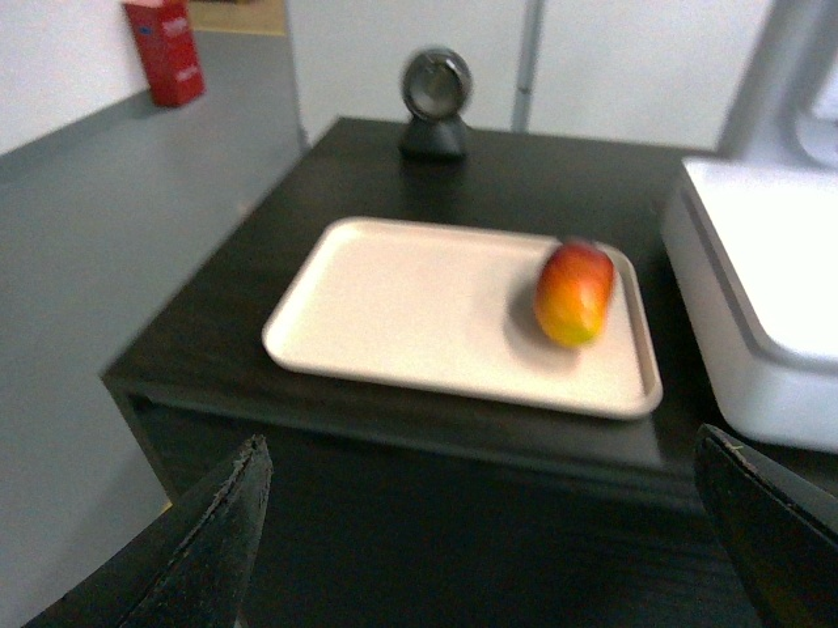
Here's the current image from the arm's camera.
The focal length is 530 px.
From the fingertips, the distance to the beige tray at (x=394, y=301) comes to 0.375 m.
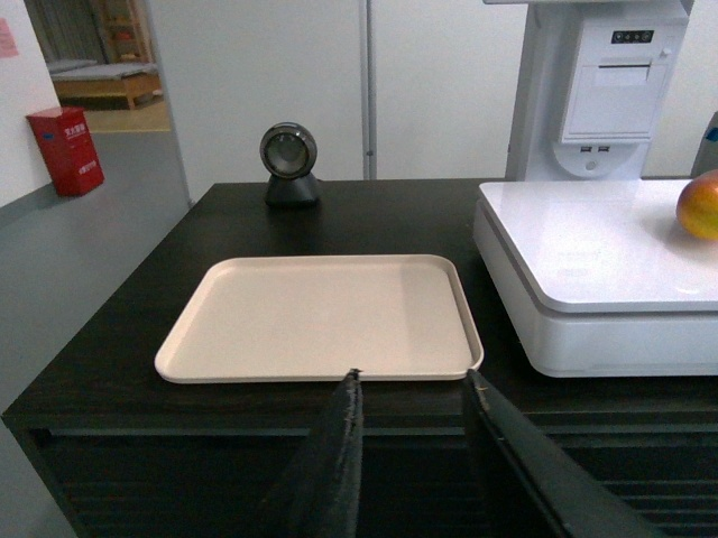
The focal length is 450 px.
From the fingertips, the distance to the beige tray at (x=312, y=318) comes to 0.388 m.
